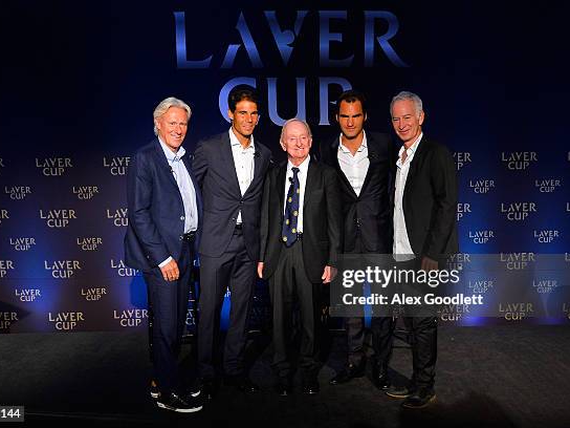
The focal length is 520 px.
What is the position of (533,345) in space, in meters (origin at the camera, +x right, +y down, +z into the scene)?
(1.97, 1.04, 4.19)

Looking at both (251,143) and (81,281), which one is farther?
(81,281)

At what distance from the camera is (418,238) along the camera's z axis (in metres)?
3.09

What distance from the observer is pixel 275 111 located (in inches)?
172

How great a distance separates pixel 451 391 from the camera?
3.37 metres

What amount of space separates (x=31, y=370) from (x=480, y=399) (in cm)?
309

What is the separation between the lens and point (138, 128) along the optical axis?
441 cm

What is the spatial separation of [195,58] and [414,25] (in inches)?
72.3

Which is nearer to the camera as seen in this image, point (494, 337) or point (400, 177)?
point (400, 177)

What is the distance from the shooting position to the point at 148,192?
2.98 m

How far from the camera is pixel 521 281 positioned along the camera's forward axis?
467cm

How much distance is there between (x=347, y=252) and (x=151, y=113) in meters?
2.16

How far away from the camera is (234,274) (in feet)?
10.9

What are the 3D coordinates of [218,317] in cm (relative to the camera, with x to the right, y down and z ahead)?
(-43, 66, 335)

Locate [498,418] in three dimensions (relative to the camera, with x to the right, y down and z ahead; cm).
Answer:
(123, 118, 305)

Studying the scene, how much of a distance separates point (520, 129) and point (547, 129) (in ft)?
0.76

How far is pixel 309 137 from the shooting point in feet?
10.2

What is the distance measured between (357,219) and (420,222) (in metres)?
0.41

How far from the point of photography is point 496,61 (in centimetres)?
441

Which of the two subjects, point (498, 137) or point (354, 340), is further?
point (498, 137)

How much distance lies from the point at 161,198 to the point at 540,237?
11.0 ft
